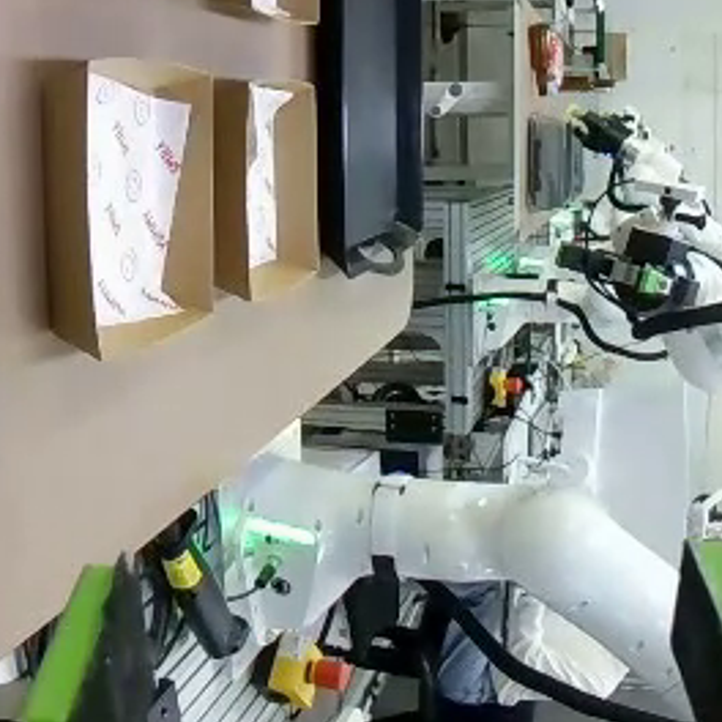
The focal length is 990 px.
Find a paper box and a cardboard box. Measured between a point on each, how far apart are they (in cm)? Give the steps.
Paper box: pixel (129, 195), depth ≈ 53.4 cm
Cardboard box: pixel (293, 124), depth ≈ 77.4 cm
Offset across the image ≈ 9.5 cm
Depth offset = 77.4 - 53.4 = 24.0 cm
Distance = √(offset across the image² + depth offset²) = √(9.5² + 24.0²) = 25.8 cm
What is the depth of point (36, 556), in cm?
44.6
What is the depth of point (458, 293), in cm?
249.6
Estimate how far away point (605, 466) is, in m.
2.700
